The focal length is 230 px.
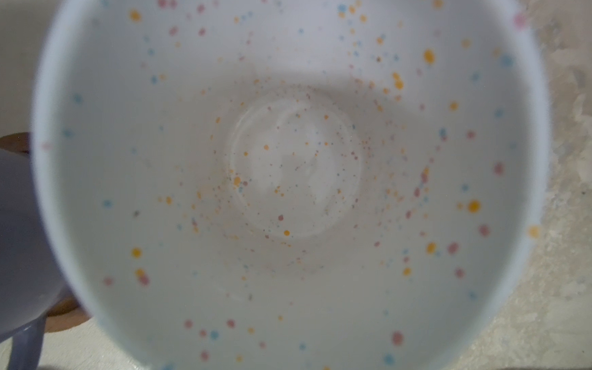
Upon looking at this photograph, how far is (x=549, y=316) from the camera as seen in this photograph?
15.0 cm

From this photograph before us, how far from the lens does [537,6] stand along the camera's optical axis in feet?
0.455

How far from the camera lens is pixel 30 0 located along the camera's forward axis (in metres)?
0.136

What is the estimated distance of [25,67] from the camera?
0.453 feet

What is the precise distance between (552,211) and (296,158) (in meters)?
0.168

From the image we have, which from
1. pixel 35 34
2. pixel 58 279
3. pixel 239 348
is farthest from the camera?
pixel 35 34

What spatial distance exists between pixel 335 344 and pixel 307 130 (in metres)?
0.098

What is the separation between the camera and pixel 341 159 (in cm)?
13.0

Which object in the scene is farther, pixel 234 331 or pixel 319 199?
pixel 319 199

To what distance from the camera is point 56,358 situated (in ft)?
0.486

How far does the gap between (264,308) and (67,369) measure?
180 mm

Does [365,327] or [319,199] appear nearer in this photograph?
[365,327]

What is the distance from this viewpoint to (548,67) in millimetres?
141

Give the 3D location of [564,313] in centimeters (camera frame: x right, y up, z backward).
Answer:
(17.5, -7.8, -15.0)

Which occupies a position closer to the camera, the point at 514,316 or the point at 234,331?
the point at 234,331

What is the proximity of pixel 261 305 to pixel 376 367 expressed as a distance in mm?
33

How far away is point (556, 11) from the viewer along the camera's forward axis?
5.47 inches

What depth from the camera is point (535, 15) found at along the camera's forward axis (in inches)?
5.47

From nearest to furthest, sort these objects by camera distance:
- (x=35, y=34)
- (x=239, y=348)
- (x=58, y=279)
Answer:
(x=239, y=348), (x=58, y=279), (x=35, y=34)

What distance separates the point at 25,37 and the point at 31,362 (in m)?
0.169

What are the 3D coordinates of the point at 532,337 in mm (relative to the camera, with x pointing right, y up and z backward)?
(155, -93, -150)

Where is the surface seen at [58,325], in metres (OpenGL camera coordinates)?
(-0.138, -0.076, -0.133)

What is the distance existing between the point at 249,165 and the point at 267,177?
0.012 m
